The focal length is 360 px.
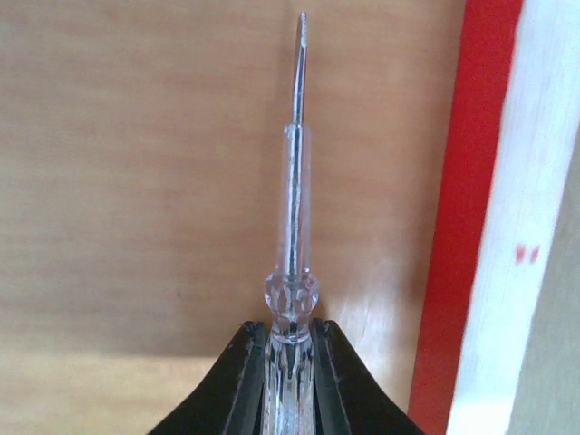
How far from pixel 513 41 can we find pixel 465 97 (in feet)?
0.05

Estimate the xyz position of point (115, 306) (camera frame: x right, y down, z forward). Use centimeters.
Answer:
(-4.6, 2.5, 9.5)

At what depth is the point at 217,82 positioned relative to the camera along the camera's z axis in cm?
8.1

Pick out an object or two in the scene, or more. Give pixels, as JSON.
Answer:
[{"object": "clear-handled screwdriver", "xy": [295, 181]}]

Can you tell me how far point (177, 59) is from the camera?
8.0cm

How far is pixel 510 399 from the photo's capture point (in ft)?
0.27

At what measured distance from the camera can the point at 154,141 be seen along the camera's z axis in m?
0.08

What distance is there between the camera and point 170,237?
90mm

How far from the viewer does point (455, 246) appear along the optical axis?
8.3cm

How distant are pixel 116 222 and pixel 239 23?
0.06 metres

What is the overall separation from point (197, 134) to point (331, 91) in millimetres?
33

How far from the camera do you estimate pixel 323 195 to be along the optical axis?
0.291 feet

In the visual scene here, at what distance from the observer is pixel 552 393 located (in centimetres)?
9.6

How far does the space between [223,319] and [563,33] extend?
0.321ft

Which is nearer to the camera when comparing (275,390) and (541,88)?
(541,88)

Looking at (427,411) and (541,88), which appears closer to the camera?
(541,88)

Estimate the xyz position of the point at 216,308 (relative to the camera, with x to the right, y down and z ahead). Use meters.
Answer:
(-0.019, 0.025, 0.096)
